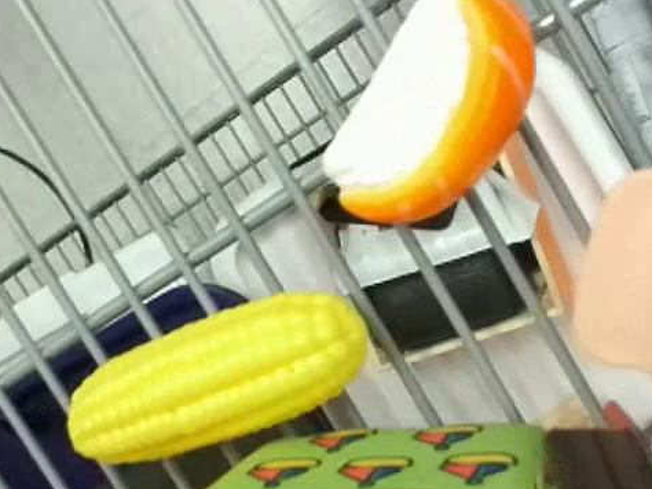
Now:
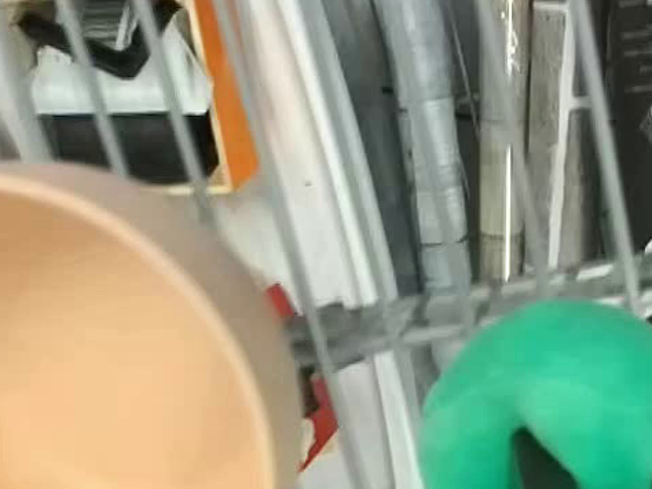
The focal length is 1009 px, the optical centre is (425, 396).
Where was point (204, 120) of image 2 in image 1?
[525, 247]
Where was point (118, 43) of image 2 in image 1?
hidden
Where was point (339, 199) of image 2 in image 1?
out of view
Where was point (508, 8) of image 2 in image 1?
out of view
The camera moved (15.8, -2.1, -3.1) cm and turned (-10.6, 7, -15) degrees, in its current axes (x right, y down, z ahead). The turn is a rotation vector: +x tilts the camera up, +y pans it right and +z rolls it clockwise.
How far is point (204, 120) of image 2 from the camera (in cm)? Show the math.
In image 1: (525, 247)
Lens distortion: small
With the camera's turn undone = (525, 247) rotated by (10.6, -7, 15) degrees = (466, 69)
Disparity in x = 466 - 204 = 262 px
Pixels from centre = 466 - 425 = 41 px
Depth = (focal length * move right - pixels from centre * move ahead) / disparity = (1009 * 15.8 - 41 * (-3.1)) / 262 = (15942.2 - (-127.1)) / 262 = 16069.3 / 262 = 61.3 cm
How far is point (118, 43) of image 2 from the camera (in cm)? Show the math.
In image 1: hidden, so can't triangulate
Depth ~ 60.1 cm
